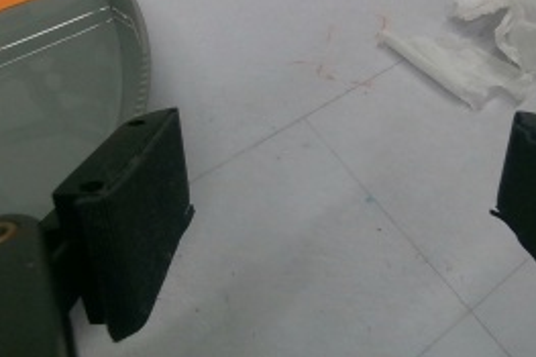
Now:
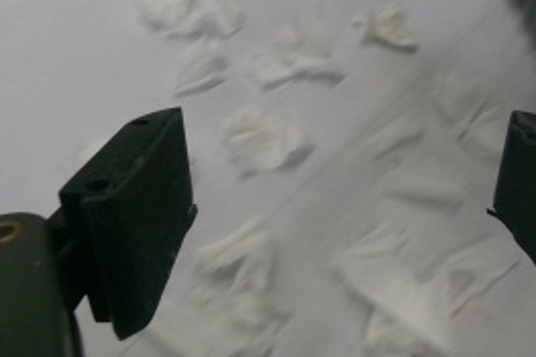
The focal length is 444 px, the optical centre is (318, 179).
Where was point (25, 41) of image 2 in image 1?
out of view
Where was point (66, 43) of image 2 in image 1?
out of view
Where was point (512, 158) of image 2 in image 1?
on the gripper
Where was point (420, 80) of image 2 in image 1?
out of view
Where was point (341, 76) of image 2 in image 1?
out of view
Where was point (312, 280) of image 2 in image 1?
out of view
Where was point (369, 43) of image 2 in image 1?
out of view
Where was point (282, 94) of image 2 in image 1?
out of view
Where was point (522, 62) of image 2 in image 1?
out of view
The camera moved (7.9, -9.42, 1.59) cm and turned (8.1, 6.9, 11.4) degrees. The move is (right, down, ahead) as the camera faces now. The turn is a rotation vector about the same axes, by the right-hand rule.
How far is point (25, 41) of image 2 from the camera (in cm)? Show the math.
In image 1: out of view, so can't triangulate
Depth by eye: about 28.6 cm
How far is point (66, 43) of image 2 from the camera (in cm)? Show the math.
In image 1: out of view, so can't triangulate
Depth by eye: about 28.8 cm
